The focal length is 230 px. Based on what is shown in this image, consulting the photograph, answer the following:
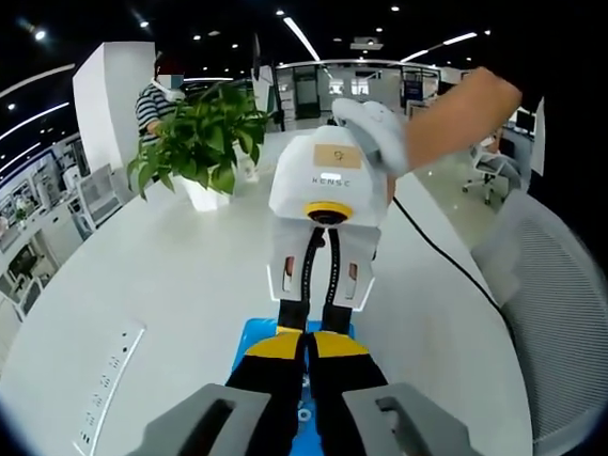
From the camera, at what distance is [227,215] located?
57.4 centimetres

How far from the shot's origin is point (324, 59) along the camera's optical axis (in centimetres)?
483.0

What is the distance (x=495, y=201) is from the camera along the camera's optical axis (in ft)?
6.49

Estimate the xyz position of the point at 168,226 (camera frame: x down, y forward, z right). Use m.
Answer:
(-0.004, 0.562, -0.387)

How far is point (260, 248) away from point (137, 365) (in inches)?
12.66

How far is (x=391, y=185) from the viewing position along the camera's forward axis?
195 mm

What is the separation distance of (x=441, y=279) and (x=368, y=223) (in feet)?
0.89

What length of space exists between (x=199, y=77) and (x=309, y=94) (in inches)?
117.70

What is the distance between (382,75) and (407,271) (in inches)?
252.39

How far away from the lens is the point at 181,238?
0.50 metres

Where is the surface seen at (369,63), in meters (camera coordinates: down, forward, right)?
(-4.412, 4.686, 1.735)

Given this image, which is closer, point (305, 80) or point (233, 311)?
point (233, 311)

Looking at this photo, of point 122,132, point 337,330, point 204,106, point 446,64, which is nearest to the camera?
point 337,330

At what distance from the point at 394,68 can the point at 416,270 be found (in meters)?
6.49

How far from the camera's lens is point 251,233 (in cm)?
48.8

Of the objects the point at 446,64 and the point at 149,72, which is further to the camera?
the point at 446,64

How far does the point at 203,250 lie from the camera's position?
452mm

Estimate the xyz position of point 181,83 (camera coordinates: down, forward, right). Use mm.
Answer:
(-933, 1078, -793)

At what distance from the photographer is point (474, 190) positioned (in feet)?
7.30

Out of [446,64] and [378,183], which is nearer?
[378,183]

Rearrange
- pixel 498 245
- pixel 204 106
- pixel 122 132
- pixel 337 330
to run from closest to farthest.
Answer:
pixel 337 330, pixel 498 245, pixel 204 106, pixel 122 132

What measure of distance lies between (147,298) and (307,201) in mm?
398

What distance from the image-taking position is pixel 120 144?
6.350 feet
